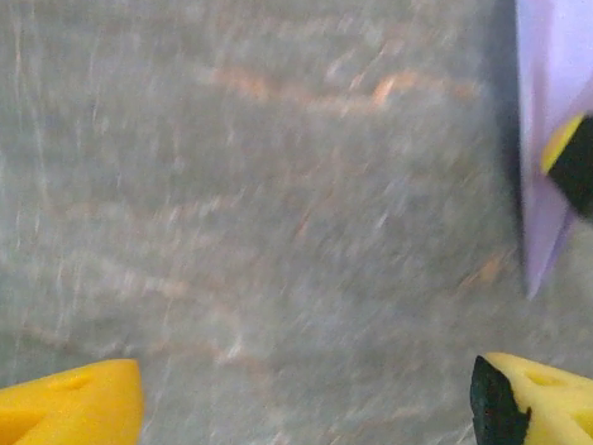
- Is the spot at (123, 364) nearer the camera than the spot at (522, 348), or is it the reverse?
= spot at (123, 364)
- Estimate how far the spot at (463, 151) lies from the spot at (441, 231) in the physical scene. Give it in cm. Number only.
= 5.1
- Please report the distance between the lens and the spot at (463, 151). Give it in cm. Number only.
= 27.1
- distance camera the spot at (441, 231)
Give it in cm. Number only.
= 25.2
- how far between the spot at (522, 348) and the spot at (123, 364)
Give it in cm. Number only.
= 25.0
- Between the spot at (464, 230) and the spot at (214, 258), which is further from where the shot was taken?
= spot at (464, 230)
